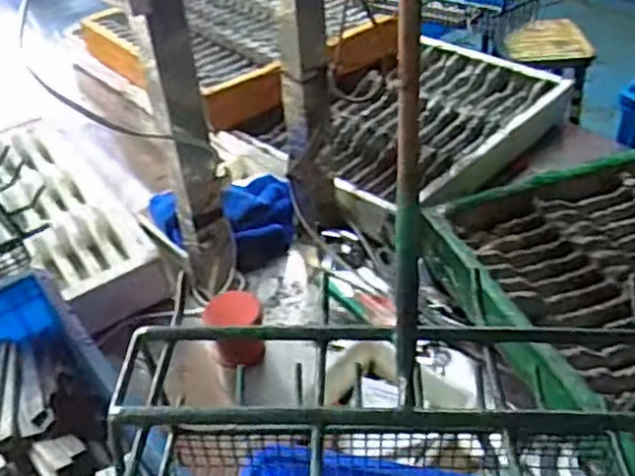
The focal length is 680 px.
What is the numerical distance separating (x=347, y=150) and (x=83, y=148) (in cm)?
53.6

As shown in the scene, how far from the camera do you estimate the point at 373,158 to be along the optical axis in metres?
1.181

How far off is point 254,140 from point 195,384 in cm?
46.9

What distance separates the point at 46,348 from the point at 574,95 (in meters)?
1.492

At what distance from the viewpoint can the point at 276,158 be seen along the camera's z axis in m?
1.178

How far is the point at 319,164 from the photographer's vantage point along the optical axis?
106.6 cm

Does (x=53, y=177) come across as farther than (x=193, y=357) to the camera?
Yes

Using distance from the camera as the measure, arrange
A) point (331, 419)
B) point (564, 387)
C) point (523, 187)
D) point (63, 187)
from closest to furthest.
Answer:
point (331, 419)
point (564, 387)
point (523, 187)
point (63, 187)

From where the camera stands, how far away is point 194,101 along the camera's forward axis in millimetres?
828

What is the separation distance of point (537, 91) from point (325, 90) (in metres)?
0.513

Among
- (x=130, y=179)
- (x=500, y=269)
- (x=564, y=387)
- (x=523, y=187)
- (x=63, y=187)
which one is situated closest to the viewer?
(x=564, y=387)

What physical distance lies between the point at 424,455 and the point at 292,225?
0.654 m

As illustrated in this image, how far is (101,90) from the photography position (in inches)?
60.91

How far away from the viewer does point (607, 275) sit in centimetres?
91.0

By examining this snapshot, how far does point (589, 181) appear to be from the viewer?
1071 millimetres

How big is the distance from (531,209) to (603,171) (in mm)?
166

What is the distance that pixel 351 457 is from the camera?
49.1cm

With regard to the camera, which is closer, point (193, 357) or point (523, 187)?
point (193, 357)

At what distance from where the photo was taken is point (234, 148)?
1.227 m

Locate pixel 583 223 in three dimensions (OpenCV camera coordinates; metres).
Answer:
(0.388, -0.021, 0.985)

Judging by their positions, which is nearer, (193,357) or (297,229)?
(193,357)

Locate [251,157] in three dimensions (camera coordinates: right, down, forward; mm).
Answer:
(-118, -144, 1210)

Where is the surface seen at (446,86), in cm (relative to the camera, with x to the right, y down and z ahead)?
(25.9, -30.6, 135.7)
